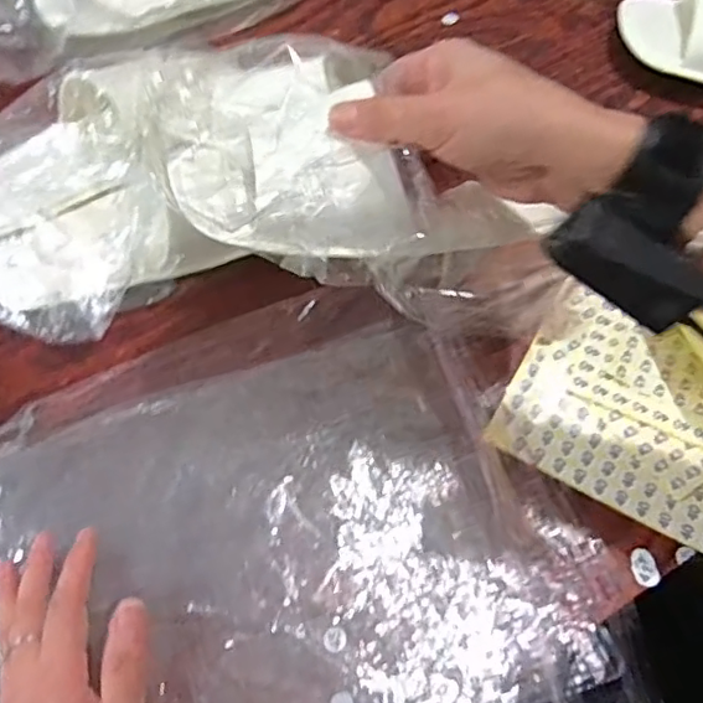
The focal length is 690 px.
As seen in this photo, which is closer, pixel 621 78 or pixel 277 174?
pixel 277 174

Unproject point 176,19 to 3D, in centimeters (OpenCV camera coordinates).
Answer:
(-16.3, -30.9, 64.2)

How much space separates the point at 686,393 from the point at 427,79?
283mm

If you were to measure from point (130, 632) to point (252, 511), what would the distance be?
0.363 feet

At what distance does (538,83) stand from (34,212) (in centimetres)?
36.9

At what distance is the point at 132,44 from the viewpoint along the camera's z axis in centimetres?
61.5

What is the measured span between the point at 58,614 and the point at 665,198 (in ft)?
1.17

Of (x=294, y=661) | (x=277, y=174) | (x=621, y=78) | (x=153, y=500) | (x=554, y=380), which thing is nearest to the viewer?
(x=277, y=174)

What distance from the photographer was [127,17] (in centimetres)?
63.2

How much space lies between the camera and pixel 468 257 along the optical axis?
380mm

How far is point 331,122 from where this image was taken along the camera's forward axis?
14.07 inches

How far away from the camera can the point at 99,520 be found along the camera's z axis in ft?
1.43

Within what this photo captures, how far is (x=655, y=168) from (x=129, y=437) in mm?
341

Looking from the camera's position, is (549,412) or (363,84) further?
(549,412)

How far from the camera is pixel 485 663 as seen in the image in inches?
15.11

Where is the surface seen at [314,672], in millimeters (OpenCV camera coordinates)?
(-21, 180, 392)

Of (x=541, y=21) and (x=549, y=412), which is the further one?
(x=541, y=21)

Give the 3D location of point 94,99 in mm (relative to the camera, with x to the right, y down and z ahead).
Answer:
(-199, -195, 535)

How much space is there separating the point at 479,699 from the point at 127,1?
0.64 metres

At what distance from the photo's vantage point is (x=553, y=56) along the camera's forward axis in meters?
0.64

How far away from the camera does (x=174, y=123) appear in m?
0.44

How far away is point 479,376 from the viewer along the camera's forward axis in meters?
0.48

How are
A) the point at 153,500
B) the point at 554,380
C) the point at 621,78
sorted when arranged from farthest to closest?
the point at 621,78 → the point at 554,380 → the point at 153,500
